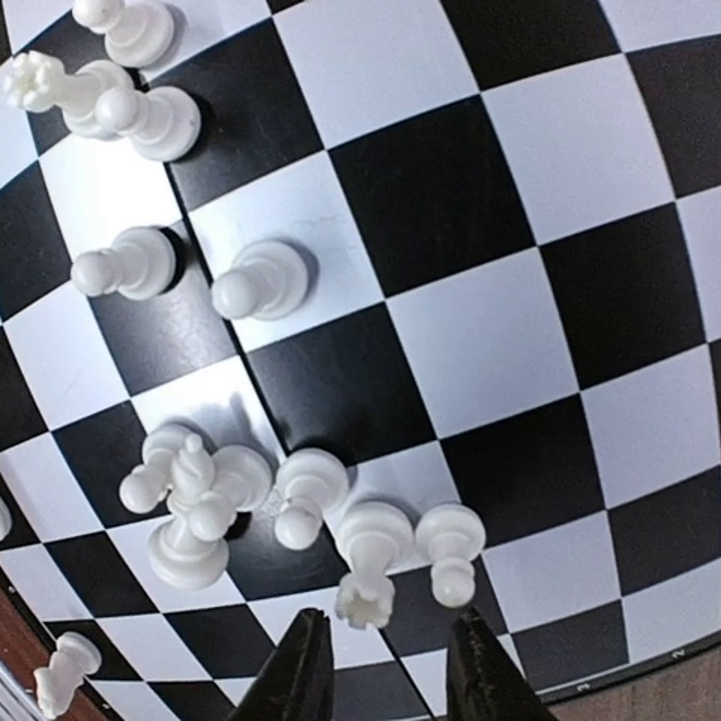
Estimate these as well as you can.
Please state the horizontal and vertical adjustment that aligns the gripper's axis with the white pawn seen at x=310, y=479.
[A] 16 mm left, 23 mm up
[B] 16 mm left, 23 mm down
[A]
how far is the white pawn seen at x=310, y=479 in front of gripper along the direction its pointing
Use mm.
21 mm
